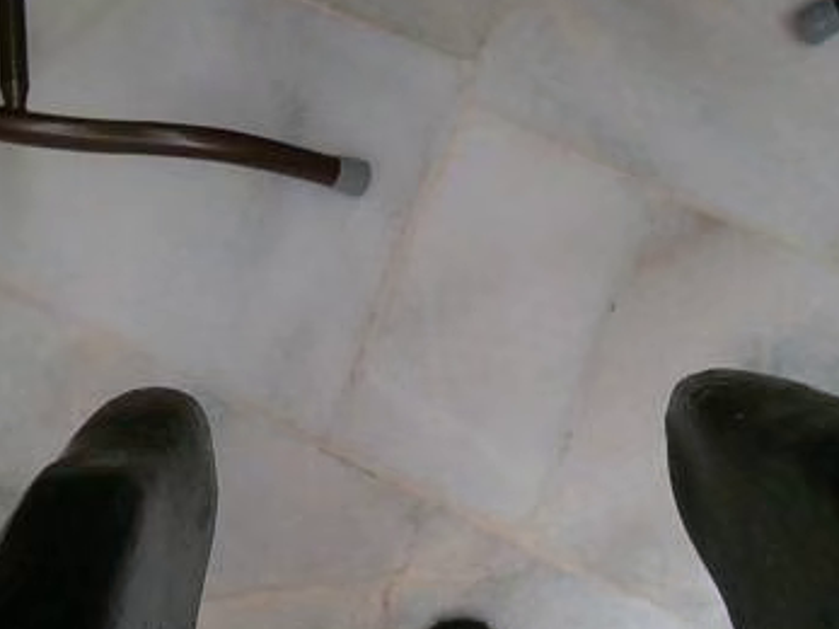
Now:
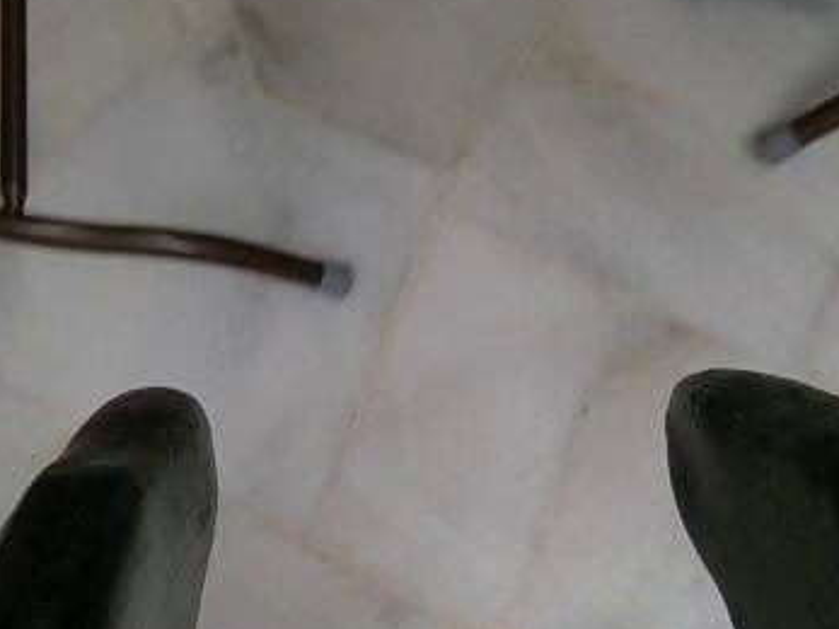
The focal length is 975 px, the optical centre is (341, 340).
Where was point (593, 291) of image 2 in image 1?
[622, 183]
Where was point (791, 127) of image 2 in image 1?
[835, 1]
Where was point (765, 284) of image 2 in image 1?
[803, 172]
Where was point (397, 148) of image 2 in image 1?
[415, 37]
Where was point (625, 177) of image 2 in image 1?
[655, 62]
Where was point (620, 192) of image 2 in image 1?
[650, 77]
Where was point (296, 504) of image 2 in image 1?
[316, 408]
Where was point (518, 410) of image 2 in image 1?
[543, 308]
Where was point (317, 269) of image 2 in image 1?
[333, 166]
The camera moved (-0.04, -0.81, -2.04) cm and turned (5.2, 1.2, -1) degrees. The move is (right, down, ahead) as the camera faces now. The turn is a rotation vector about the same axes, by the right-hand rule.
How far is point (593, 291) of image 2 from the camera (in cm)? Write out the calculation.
Match in image 1: (622, 183)
Lens distortion: small
Corrected for the turn = (622, 183) rotated by (-5.2, -1.2, 1) degrees = (599, 278)
Disparity in y = 278 - 291 = -13 px
Pixels from centre = 278 - 340 = -62 px
Depth = (focal length · move down - pixels from centre · move ahead) / disparity = (975 · (-0.81) - (-62) · (-2.04)) / (-13) = (-789.75 - 126.48) / (-13) = -916.23 / (-13) = 70.5 cm
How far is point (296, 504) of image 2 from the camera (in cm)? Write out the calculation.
Match in image 1: (316, 408)
Lens distortion: small
Corrected for the turn = (316, 408) rotated by (-5.2, -1.2, 1) degrees = (293, 497)
Disparity in y = 497 - 504 = -7 px, too small to triangulate
Estimated depth ≈ 68.4 cm
